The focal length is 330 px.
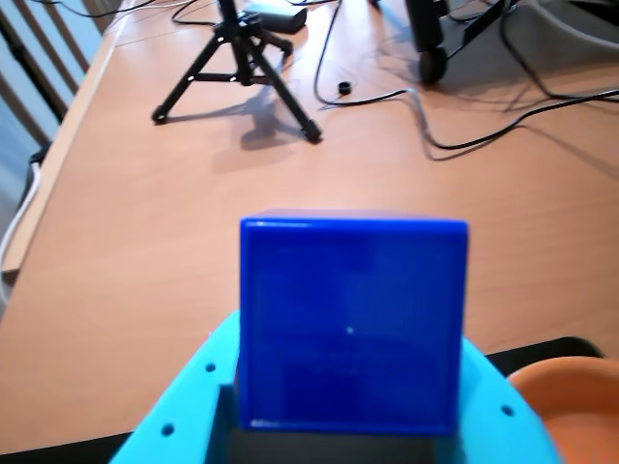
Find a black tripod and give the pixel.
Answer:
(236, 63)

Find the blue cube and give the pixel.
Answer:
(352, 325)

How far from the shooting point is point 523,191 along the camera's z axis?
374mm

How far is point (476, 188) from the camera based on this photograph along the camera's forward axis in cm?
39.0

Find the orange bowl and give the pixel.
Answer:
(572, 405)
